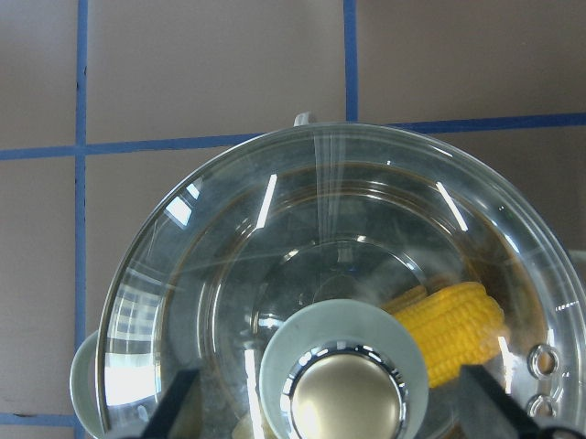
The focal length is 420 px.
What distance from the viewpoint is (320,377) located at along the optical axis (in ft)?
0.48

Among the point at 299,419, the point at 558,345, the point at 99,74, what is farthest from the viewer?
the point at 99,74

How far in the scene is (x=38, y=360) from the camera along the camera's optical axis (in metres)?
0.37

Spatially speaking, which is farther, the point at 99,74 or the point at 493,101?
the point at 99,74

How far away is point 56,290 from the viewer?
0.37 metres

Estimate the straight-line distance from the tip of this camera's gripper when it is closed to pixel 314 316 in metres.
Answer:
0.02

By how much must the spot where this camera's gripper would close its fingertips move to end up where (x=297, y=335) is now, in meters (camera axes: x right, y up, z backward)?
(-0.011, 0.015, -0.001)

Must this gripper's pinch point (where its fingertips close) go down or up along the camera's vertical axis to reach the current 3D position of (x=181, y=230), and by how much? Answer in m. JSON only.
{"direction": "up", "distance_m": 0.052}

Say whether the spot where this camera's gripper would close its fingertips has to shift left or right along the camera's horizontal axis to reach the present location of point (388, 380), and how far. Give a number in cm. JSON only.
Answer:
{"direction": "right", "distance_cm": 2.0}

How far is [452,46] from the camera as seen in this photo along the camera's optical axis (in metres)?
0.34

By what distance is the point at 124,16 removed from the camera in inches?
15.14

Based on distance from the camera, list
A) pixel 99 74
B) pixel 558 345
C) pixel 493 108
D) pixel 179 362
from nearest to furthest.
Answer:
1. pixel 558 345
2. pixel 179 362
3. pixel 493 108
4. pixel 99 74

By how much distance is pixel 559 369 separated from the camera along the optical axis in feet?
0.66

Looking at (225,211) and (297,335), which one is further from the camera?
(225,211)

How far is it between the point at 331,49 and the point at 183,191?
0.21 m

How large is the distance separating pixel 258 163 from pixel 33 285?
0.28m

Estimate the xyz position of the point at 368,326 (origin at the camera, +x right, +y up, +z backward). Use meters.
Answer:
(0.026, -0.041, -0.160)

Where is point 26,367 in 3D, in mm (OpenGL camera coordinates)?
(-242, -134, -373)

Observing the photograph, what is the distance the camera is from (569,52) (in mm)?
333

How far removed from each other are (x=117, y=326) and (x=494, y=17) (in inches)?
14.03

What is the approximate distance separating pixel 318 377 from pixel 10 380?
1.181 ft

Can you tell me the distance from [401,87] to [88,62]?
11.09 inches

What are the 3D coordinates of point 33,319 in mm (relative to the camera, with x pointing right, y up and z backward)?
(-236, -92, -375)

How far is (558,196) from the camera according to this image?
0.33 metres

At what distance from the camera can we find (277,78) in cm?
36.2

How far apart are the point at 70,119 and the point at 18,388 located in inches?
9.65

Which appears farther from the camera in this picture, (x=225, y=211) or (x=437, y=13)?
(x=437, y=13)
